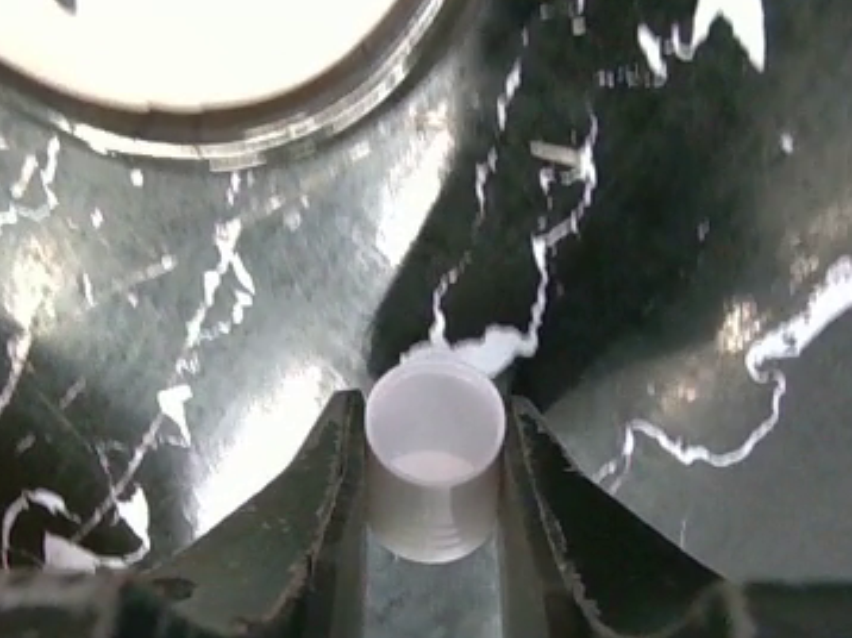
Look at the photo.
Robot, how far are your fingertips from the small white cap seen at 434,415? Round it. -> about 2 cm
